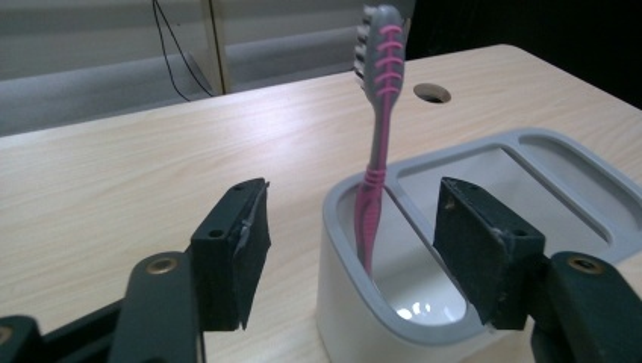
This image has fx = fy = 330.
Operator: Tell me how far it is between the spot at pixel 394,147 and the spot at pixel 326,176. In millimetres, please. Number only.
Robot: 87
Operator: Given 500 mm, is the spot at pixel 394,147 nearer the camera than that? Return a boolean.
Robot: true
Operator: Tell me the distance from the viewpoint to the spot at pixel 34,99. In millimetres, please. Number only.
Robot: 1268
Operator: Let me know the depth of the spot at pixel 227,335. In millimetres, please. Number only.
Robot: 204
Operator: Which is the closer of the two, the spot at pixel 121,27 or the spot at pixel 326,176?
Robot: spot at pixel 326,176
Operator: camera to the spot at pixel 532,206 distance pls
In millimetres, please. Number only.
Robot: 185
